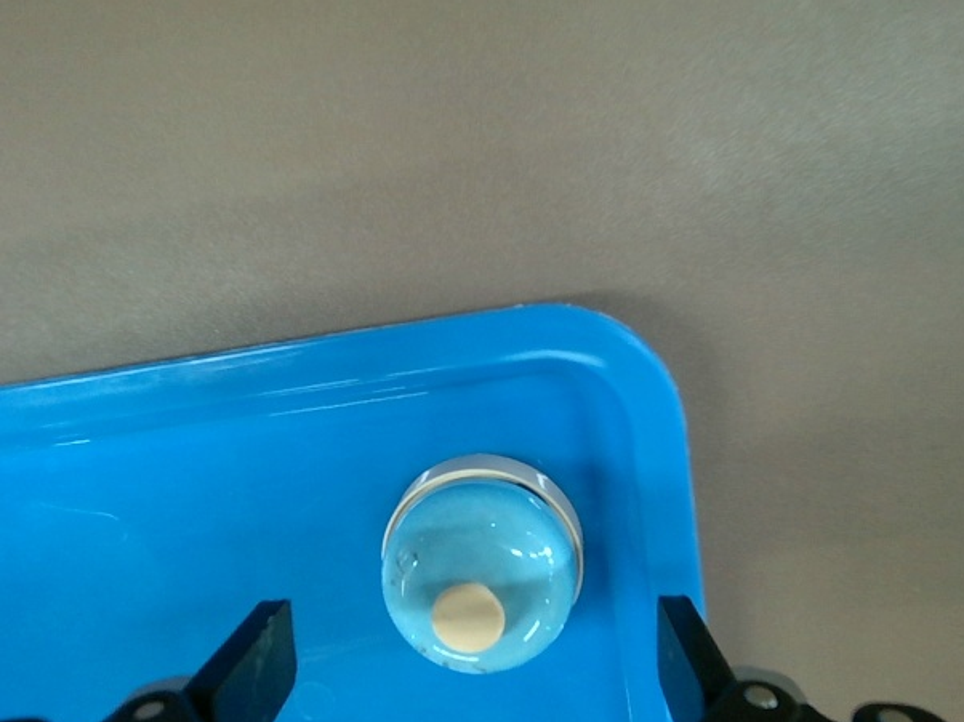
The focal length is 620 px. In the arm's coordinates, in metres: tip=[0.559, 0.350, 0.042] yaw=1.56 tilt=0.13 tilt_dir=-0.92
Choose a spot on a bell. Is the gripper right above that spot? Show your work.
Bell: at (481, 585)
Going straight down, the gripper lands at: (475, 607)
Gap right in the image ≈ 0.001 m
Gap up in the image ≈ 0.004 m
Image right, in the arm's axes = (cos(yaw), sin(yaw)) = (cos(1.56), sin(1.56)) = (0.011, 1.000)
Image up, in the arm's axes = (-sin(yaw), cos(yaw)) = (-1.000, 0.011)
Move = gap right × image right + gap up × image up = 0.001 × (0.011, 1.000) + 0.004 × (-1.000, 0.011) = (-0.004, 0.001) m
New position = tip + move = (0.559, 0.350) + (-0.004, 0.001) = (0.555, 0.351) m
Length of the move = √((-0.004)² + 0.001²) = 0.004 m
Lined up (within 0.02 m)? 0.004 < 0.02, so yes
